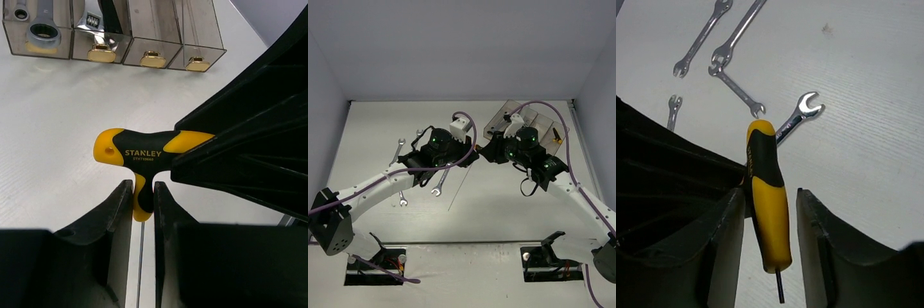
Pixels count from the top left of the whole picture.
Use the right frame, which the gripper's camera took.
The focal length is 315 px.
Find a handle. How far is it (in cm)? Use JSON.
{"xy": [768, 192], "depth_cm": 13.5}
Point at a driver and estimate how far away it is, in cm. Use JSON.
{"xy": [770, 208], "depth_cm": 13.1}
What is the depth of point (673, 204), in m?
0.148
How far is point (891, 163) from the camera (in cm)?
33.9
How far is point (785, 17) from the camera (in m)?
0.447
